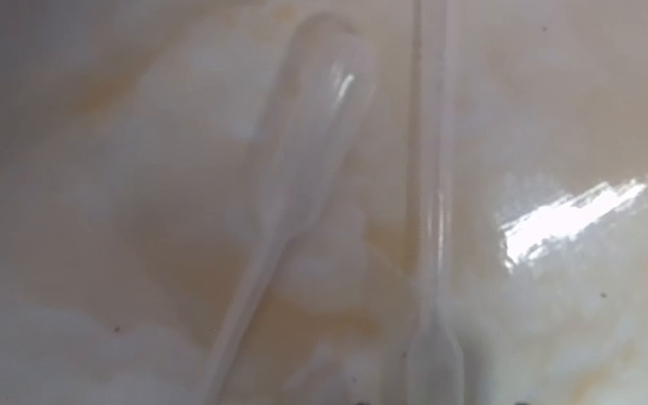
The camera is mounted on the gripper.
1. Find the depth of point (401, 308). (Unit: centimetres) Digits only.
10.0
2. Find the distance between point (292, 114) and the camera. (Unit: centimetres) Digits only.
9.2
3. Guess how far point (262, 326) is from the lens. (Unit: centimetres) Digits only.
10.5
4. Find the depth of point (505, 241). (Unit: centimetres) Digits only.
9.4
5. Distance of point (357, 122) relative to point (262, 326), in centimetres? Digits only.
4.3
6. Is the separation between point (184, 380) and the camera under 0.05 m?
No
